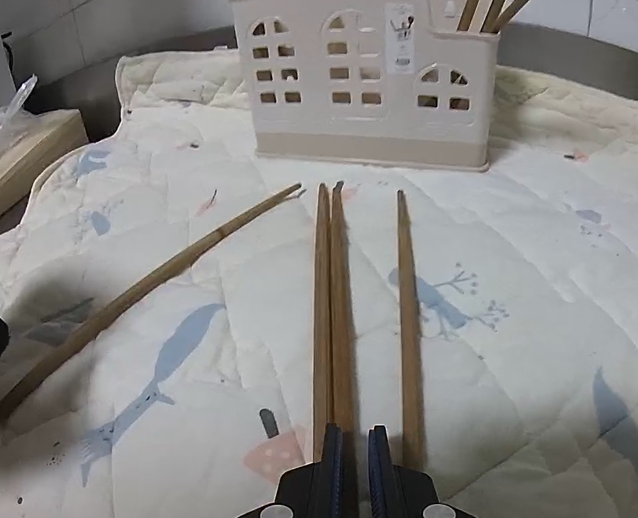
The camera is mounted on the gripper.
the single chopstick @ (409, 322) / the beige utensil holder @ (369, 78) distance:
186 millimeters
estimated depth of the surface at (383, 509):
74 millimeters
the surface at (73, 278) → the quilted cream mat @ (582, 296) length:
305 millimeters
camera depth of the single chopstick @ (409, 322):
168 millimeters
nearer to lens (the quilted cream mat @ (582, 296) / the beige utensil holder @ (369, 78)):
The quilted cream mat
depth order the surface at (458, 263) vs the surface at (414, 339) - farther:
The surface at (458, 263)
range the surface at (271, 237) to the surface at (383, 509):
183 millimeters
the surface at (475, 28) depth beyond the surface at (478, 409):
97 millimeters
